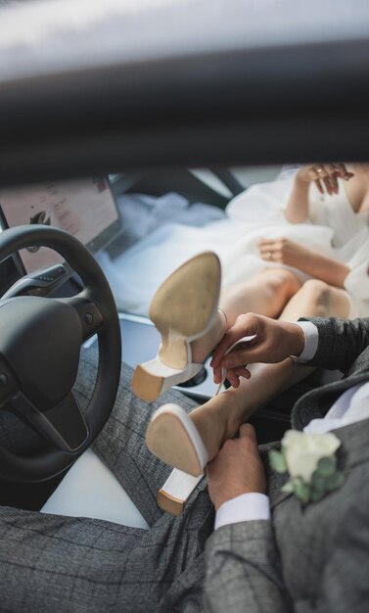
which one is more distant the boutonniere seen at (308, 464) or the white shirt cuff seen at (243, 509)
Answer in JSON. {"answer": "white shirt cuff"}
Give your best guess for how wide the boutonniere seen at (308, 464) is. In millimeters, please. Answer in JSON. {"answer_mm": 86}
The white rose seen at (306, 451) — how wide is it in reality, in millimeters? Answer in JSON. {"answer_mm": 65}
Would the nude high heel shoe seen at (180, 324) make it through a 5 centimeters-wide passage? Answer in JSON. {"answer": false}
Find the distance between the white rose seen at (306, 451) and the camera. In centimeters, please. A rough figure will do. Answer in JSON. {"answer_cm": 99}
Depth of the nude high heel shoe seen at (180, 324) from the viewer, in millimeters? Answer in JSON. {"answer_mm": 1118}
